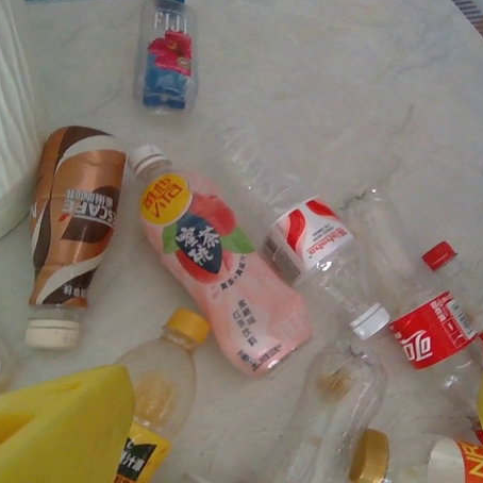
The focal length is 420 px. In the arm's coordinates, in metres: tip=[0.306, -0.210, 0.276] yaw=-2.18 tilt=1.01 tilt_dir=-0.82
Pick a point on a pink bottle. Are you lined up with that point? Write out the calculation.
Pink bottle: pixel (255, 313)
Going straight down, the gripper lands at: (194, 443)
Gap right in the picture ≈ 0.027 m
Gap up in the picture ≈ 0.080 m
Picture right, in the arm's axes = (cos(yaw), sin(yaw)) = (cos(-2.18), sin(-2.18)) = (-0.572, -0.820)
Picture up, in the arm's axes = (-sin(yaw), cos(yaw)) = (0.820, -0.572)
Move = gap right × picture right + gap up × picture up = 0.027 × (-0.572, -0.820) + 0.080 × (0.820, -0.572) = (0.050, -0.068) m
New position = tip + move = (0.306, -0.210) + (0.050, -0.068) = (0.356, -0.278) m
Length of the move = √(0.050² + (-0.068)²) = 0.084 m
Lined up (within 0.02 m)? 0.084 ≥ 0.02, so no
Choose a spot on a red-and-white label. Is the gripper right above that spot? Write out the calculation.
Red-and-white label: pixel (434, 331)
Going straight down, the gripper lands at: (194, 443)
Gap right in the picture ≈ 0.177 m
Gap up in the picture ≈ 0.081 m
Picture right, in the arm's axes = (cos(yaw), sin(yaw)) = (cos(-2.18), sin(-2.18)) = (-0.572, -0.820)
Picture up, in the arm's axes = (-sin(yaw), cos(yaw)) = (0.820, -0.572)
Move = gap right × picture right + gap up × picture up = 0.177 × (-0.572, -0.820) + 0.081 × (0.820, -0.572) = (-0.035, -0.191) m
New position = tip + move = (0.306, -0.210) + (-0.035, -0.191) = (0.271, -0.401) m
Length of the move = √((-0.035)² + (-0.191)²) = 0.194 m
Lined up (within 0.02 m)? 0.194 ≥ 0.02, so no
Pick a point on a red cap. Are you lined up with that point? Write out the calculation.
Red cap: pixel (442, 253)
Going straight down, the gripper lands at: (194, 443)
Gap right in the picture ≈ 0.212 m
Gap up in the picture ≈ 0.165 m
Picture right, in the arm's axes = (cos(yaw), sin(yaw)) = (cos(-2.18), sin(-2.18)) = (-0.572, -0.820)
Picture up, in the arm's axes = (-sin(yaw), cos(yaw)) = (0.820, -0.572)
Move = gap right × picture right + gap up × picture up = 0.212 × (-0.572, -0.820) + 0.165 × (0.820, -0.572) = (0.014, -0.268) m
New position = tip + move = (0.306, -0.210) + (0.014, -0.268) = (0.320, -0.478) m
Length of the move = √(0.014² + (-0.268)²) = 0.268 m
Lined up (within 0.02 m)? 0.268 ≥ 0.02, so no
